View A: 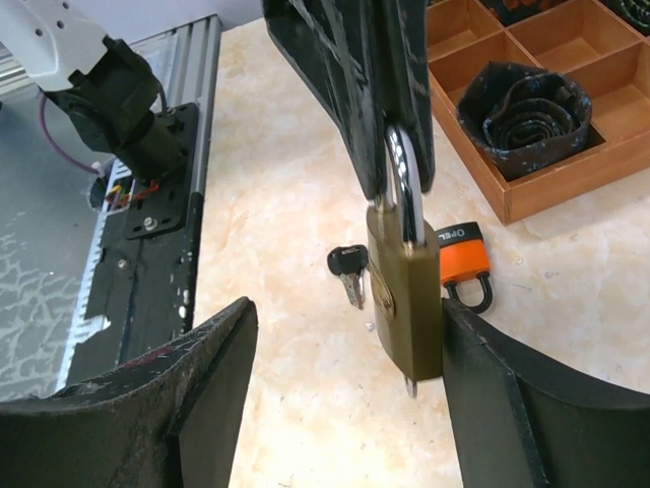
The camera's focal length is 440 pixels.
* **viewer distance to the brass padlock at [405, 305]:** 114 millimetres
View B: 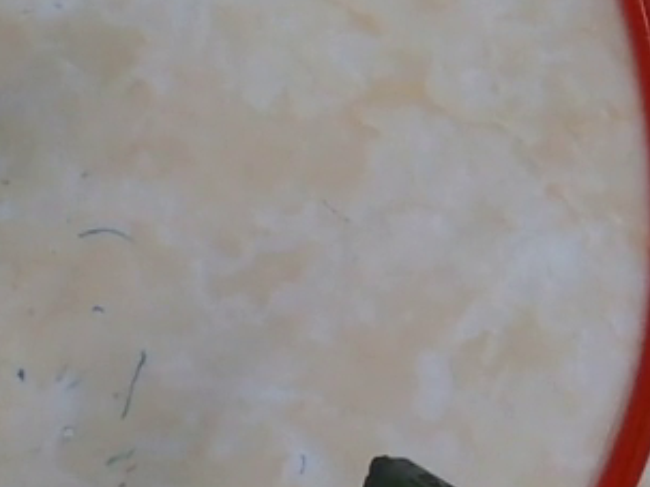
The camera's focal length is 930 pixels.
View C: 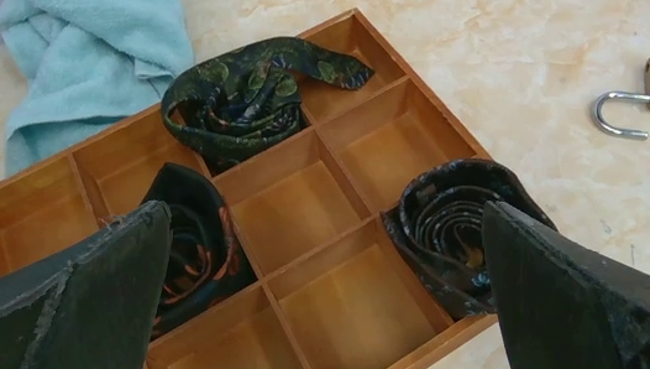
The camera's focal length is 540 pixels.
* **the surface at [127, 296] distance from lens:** 120 millimetres
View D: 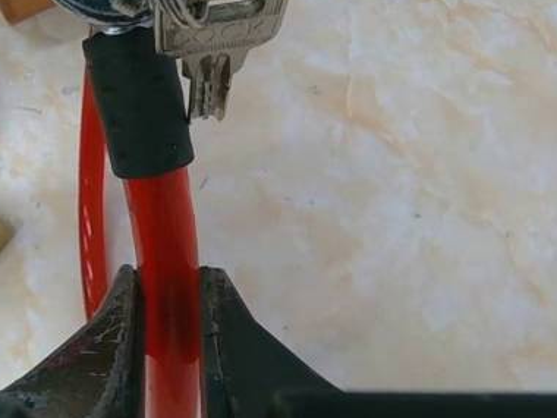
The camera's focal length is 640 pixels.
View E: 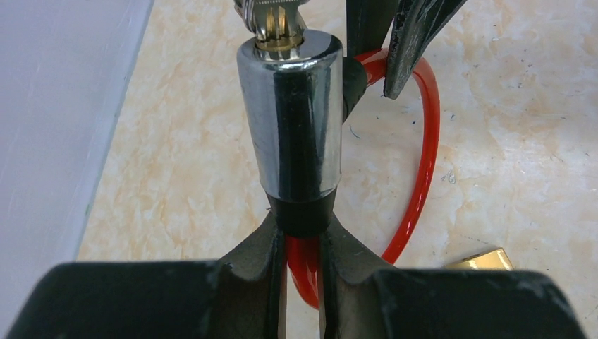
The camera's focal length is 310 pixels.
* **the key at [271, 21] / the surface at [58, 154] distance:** 462 millimetres
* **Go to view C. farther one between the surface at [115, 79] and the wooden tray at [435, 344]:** The surface at [115, 79]
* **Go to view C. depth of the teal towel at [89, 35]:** 471 millimetres
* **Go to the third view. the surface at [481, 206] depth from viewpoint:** 353 millimetres
